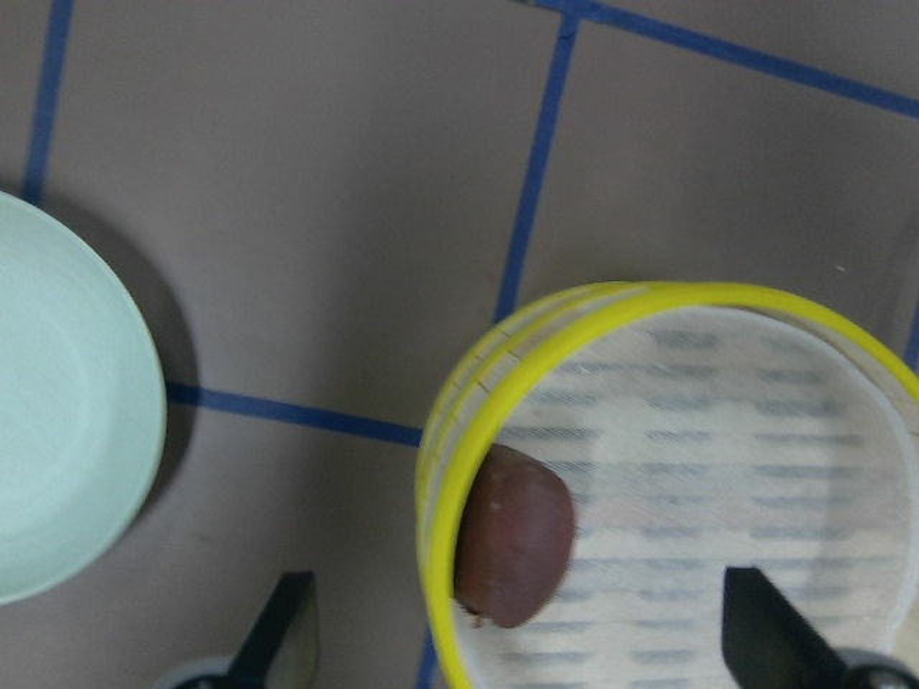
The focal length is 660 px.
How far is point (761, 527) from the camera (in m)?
0.294
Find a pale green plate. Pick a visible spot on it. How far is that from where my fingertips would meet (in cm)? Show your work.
Where the fingertips would meet: at (514, 585), depth ≈ 16.0 cm
Pale green plate: at (81, 376), depth ≈ 33.5 cm
Ahead = object depth - fingertip depth = 33.5 - 16.0 = 17.5 cm
Right of the fingertips ≈ -20.6 cm
Down from the fingertips ≈ -4.1 cm
Total distance = √(ahead² + right² + down²) = √(17.5² + (-20.6)² + (-4.1)²) = 27.3 cm
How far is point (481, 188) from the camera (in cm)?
35.4
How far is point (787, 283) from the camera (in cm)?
38.0
